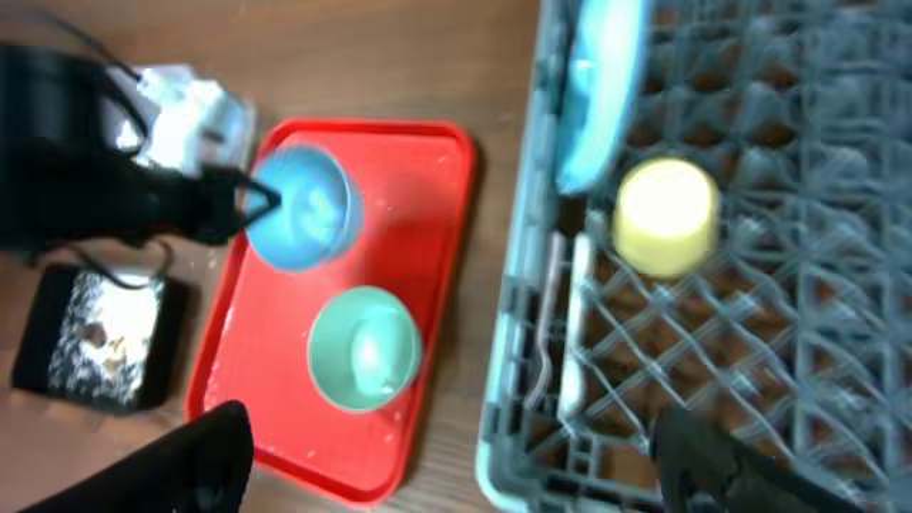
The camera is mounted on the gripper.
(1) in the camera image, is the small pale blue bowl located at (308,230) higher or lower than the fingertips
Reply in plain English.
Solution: The small pale blue bowl located at (308,230) is higher in the camera image.
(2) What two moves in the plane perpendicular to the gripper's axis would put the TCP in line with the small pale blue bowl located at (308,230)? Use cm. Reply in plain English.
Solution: The in-plane displacement from the gripper axis to the small pale blue bowl located at (308,230) amounts to 14.8 cm left and 10.0 cm down.
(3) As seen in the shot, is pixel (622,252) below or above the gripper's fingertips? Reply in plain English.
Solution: In the shot, pixel (622,252) is above the gripper's fingertips.
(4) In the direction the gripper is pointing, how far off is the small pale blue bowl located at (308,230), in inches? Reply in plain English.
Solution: Measured along the approach axis, the fingertips are short of the small pale blue bowl located at (308,230) by 14.3 in.
